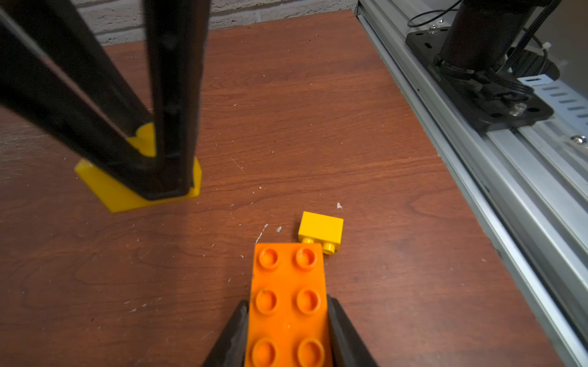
Measure how far the orange lego brick is from the gripper's fingertips. (in m) Leave out the unit.
0.011

